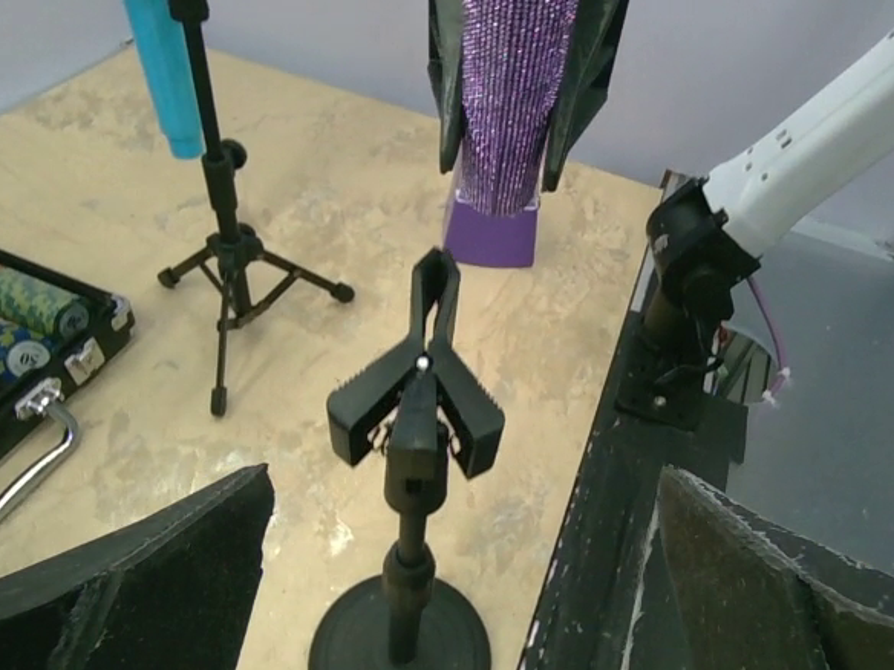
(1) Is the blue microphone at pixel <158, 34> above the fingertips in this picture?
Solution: Yes.
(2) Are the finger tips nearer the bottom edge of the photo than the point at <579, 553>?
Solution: No.
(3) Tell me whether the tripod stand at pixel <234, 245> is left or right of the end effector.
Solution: Left.
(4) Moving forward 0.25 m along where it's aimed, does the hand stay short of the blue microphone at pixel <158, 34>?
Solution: Yes.
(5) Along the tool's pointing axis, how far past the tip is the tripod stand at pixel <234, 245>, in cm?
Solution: Around 31.3 cm.
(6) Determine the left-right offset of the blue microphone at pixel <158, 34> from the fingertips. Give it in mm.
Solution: Left 217 mm.
